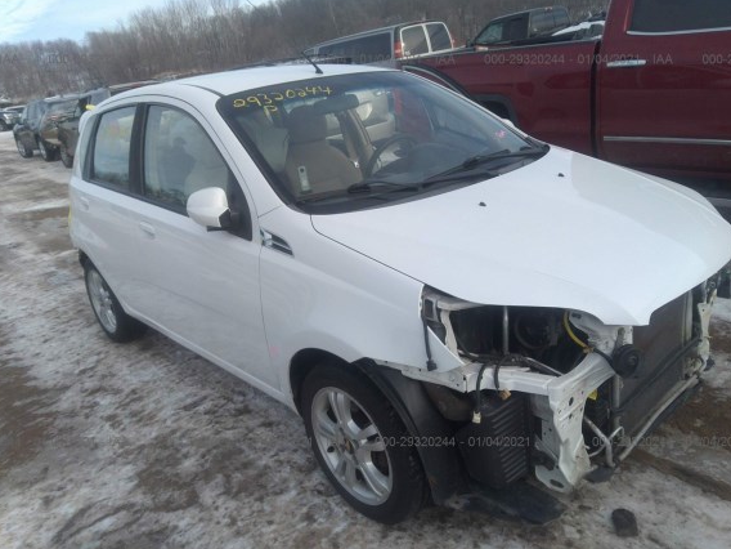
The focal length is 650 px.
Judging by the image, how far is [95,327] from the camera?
5447 mm

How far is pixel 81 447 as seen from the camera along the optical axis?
369 centimetres

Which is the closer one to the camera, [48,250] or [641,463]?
[641,463]

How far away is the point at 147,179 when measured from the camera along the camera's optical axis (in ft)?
12.2

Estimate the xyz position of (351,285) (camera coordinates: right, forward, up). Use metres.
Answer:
(-0.05, 2.42, -0.04)

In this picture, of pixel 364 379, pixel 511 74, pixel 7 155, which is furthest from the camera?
pixel 7 155

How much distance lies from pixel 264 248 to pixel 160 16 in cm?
6336

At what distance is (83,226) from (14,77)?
7063cm

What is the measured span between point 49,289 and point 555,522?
5835mm

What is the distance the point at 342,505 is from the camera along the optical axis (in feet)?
9.43

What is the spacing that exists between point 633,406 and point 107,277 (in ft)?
11.8

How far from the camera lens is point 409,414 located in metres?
2.32

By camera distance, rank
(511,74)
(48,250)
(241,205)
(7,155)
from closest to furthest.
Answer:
(241,205) → (511,74) → (48,250) → (7,155)

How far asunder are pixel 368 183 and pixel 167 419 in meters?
1.95

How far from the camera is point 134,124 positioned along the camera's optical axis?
3830 mm

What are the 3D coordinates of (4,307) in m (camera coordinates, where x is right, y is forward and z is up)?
(-3.57, 6.39, -0.33)

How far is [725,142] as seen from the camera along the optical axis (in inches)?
181

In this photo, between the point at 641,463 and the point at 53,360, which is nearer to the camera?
the point at 641,463

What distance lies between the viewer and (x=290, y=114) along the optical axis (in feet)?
10.6

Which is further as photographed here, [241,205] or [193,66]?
[193,66]

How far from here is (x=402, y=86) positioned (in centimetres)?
375

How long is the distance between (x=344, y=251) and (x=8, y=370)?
3648mm

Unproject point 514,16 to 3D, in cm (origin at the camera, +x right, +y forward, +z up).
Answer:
(251, 1096, 436)
